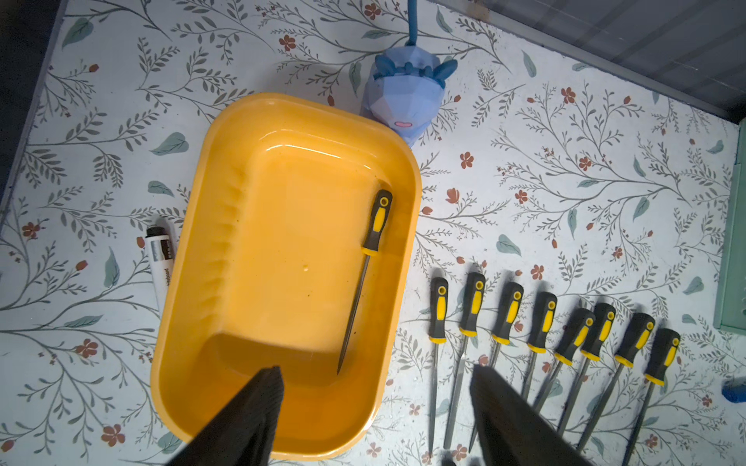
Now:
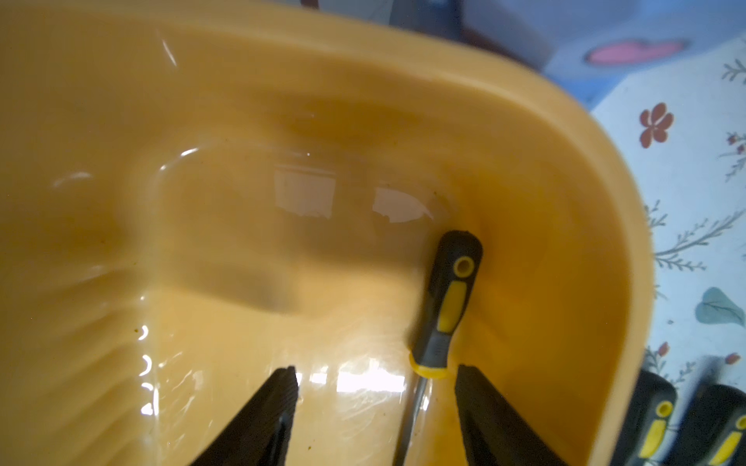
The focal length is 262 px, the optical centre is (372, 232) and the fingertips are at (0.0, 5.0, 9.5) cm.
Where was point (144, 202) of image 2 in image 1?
[257, 166]
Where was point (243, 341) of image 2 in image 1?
[283, 232]
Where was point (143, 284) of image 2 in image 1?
[245, 200]
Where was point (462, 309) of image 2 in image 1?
[384, 221]
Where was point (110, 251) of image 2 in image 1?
[244, 180]
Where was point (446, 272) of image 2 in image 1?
[377, 203]
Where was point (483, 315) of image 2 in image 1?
[393, 225]
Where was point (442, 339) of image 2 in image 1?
[375, 235]
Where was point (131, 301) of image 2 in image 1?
[239, 206]
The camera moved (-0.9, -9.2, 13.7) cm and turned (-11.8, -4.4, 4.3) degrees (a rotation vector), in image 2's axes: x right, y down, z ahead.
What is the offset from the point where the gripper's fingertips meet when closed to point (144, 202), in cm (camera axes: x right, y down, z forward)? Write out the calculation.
Match in image 1: (257, 166)
Lens distortion: small
Corrected for the turn = (257, 166) rotated by (11.8, 4.4, -4.3) degrees = (266, 117)
Disparity in x = 266 - 144 = 122 px
Pixels from centre = 266 - 372 = -106 px
Depth = (focal length * move right - pixels from centre * move ahead) / disparity = (262 * (-0.9) - (-106) * 13.7) / 122 = (-235.8 - (-1452.2)) / 122 = 1216.4 / 122 = 10.0 cm
Right of the camera = (x - centre x) * depth / focal length = (144 - 372) * 10.0 / 262 = -8.7 cm
Down from the camera = (y - centre y) * depth / focal length = (202 - 232) * 10.0 / 262 = -1.1 cm
From the fingertips = (right, down, depth) - fingertips = (-8.7, -1.1, 10.0) - (0.0, 5.0, 9.5) = (-8.7, -6.1, 0.5) cm
Is that point where the fingertips would close? no
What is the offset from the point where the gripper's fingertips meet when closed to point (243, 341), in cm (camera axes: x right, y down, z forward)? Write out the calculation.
Match in image 1: (283, 232)
Lens distortion: small
Corrected for the turn = (283, 232) rotated by (11.8, 4.4, -4.3) degrees = (302, 184)
Disparity in y = 184 - 341 = -157 px
Pixels from centre = 184 - 232 = -48 px
Depth = (focal length * move down - pixels from centre * move ahead) / disparity = (262 * (-9.2) - (-48) * 13.7) / (-157) = (-2410.4 - (-657.6)) / (-157) = -1752.8 / (-157) = 11.2 cm
Right of the camera ~ -5.5 cm
Down from the camera ~ 4.3 cm
From the fingertips = (right, down, depth) - fingertips = (-5.5, 4.3, 11.2) - (0.0, 5.0, 9.5) = (-5.5, -0.7, 1.7) cm
Is that point where the fingertips would close? no
